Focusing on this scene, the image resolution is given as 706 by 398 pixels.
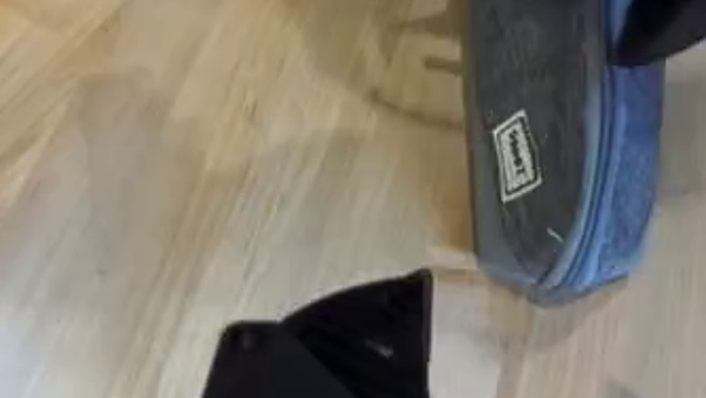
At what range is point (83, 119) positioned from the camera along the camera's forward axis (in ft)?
1.257

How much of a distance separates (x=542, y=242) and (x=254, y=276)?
0.422ft

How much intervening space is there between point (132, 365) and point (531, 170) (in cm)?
18.8

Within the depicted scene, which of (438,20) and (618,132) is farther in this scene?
(438,20)

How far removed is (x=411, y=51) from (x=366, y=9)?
1.33 inches

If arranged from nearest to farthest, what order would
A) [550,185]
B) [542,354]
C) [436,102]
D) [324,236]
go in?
[550,185]
[542,354]
[324,236]
[436,102]

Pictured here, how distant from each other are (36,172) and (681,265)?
0.993ft

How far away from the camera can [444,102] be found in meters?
0.384

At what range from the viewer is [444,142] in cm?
37.5

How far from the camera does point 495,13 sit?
1.181 ft

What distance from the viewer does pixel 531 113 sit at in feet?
1.047

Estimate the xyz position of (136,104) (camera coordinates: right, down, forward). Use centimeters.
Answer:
(-10.2, -4.5, 38.6)

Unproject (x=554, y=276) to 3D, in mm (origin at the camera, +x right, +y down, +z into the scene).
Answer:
(84, 32, 311)

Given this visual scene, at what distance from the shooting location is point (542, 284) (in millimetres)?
322

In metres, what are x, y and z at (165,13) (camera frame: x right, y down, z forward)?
(-0.093, -0.093, 0.406)

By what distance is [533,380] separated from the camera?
1.079 ft

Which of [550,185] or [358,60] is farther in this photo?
[358,60]

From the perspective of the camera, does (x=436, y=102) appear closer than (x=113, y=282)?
No

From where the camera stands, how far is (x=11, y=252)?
357 mm

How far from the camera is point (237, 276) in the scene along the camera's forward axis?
1.149 ft

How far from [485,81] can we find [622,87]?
8.8 centimetres

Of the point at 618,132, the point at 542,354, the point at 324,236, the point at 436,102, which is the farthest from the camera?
the point at 436,102

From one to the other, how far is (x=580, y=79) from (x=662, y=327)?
4.97 inches
